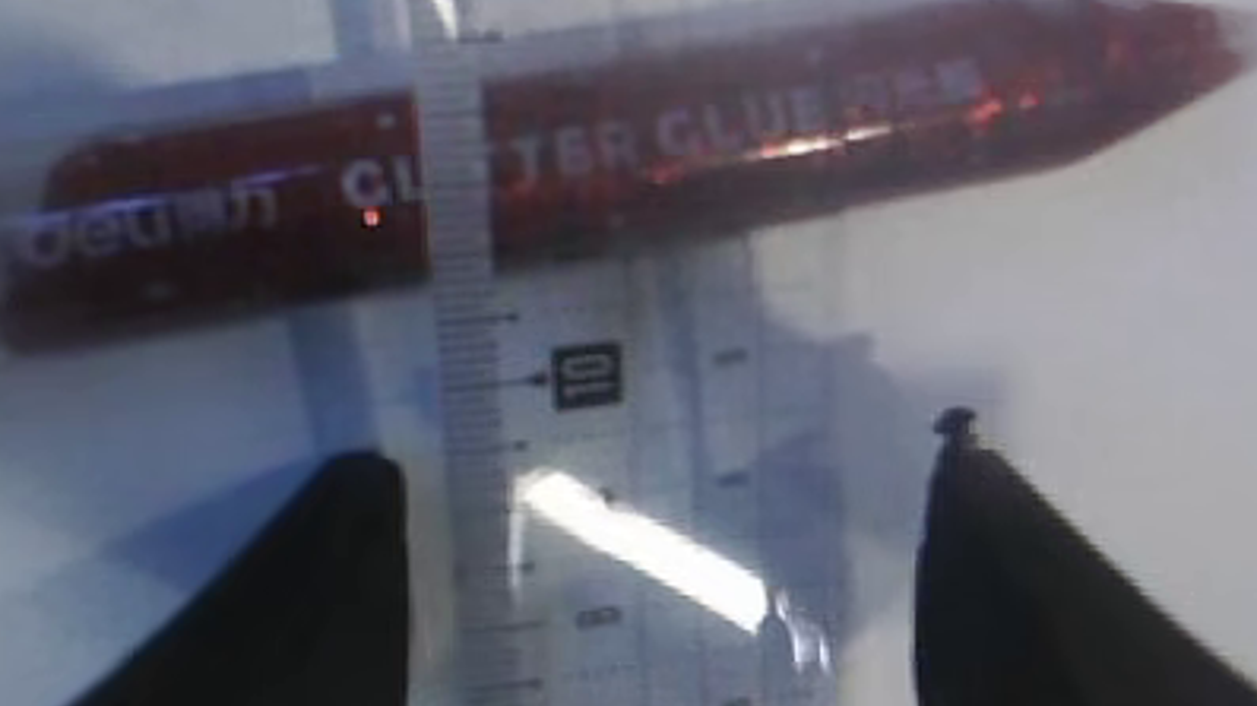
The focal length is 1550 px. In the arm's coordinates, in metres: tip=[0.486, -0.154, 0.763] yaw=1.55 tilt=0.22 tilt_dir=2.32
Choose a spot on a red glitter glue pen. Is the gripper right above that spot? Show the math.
Red glitter glue pen: pixel (539, 169)
Going straight down, the gripper lands at: (663, 564)
Gap right in the image ≈ -0.010 m
Gap up in the image ≈ 0.033 m
Image right, in the arm's axes = (cos(yaw), sin(yaw)) = (cos(1.55), sin(1.55)) = (0.021, 1.000)
Image up, in the arm's axes = (-sin(yaw), cos(yaw)) = (-1.000, 0.021)
Move = gap right · image right + gap up · image up = -0.010 · (0.021, 1.000) + 0.033 · (-1.000, 0.021) = (-0.033, -0.009) m
New position = tip + move = (0.486, -0.154) + (-0.033, -0.009) = (0.453, -0.163) m
Distance to move = √((-0.033)² + (-0.009)²) = 0.034 m
Lined up (within 0.02 m)? 0.034 ≥ 0.02, so no
